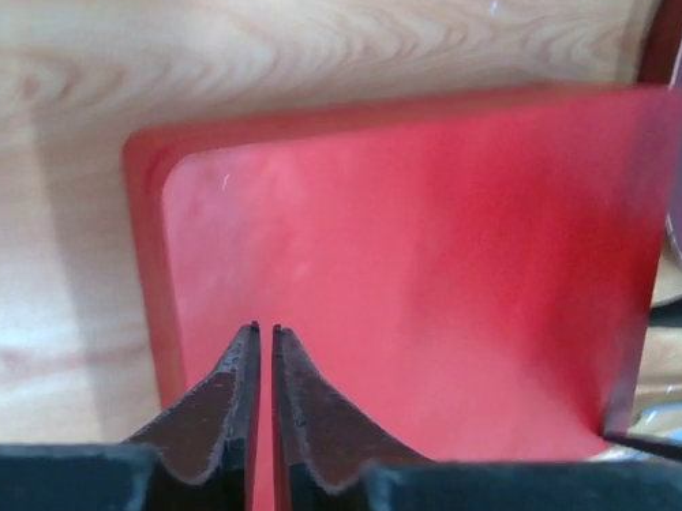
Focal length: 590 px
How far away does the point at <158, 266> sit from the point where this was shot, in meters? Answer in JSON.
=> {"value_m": 0.198}
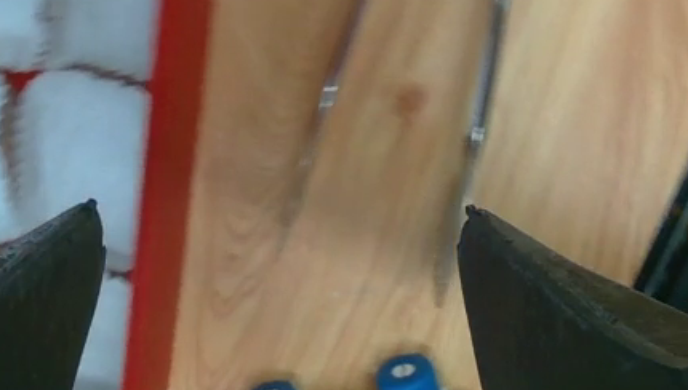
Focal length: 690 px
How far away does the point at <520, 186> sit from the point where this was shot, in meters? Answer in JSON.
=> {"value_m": 0.301}
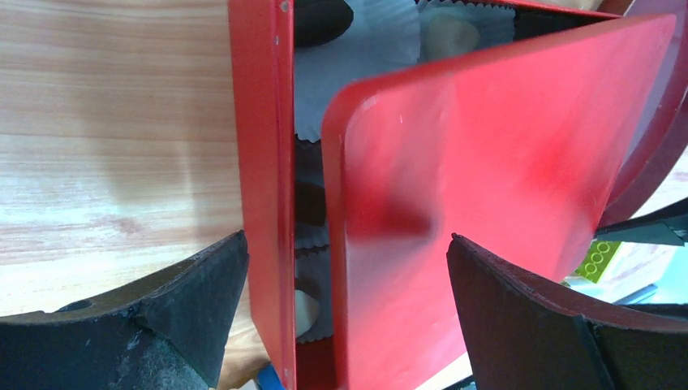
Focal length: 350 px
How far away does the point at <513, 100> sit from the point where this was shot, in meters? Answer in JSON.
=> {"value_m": 0.147}
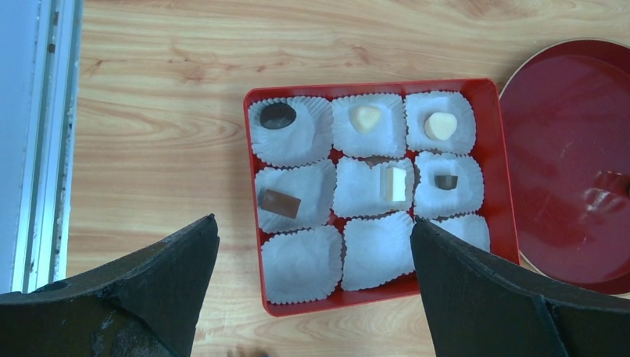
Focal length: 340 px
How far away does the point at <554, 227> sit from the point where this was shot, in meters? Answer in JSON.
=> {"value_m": 0.394}
